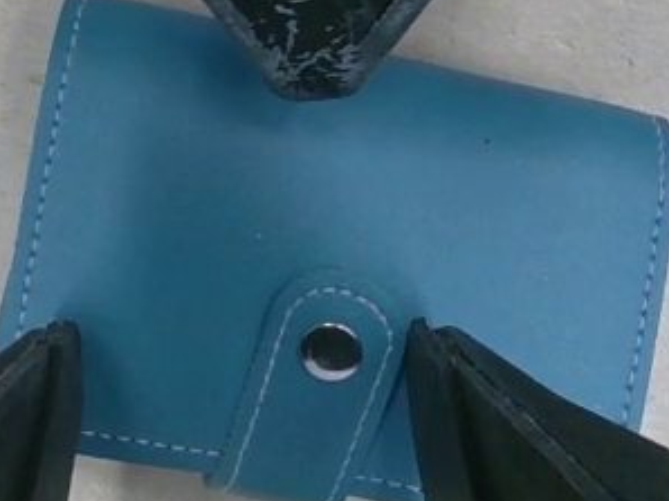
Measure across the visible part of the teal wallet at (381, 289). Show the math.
Actual size ~ 10.3 cm
Edge pixels: (24, 213), (652, 347)
Size in pixels = sqrt((652 - 24)**2 + (347 - 213)**2) = 642 px
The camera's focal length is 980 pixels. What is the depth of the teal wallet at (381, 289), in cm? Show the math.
Distance = focal length * actual size / size in pixels = 980 * 10.3 / 642 = 15.7 cm
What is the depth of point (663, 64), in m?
0.184
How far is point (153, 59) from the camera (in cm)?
15.4
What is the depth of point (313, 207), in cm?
15.5
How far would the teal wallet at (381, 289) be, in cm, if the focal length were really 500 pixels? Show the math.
Distance = focal length * actual size / size in pixels = 500 * 10.3 / 642 = 8.0 cm
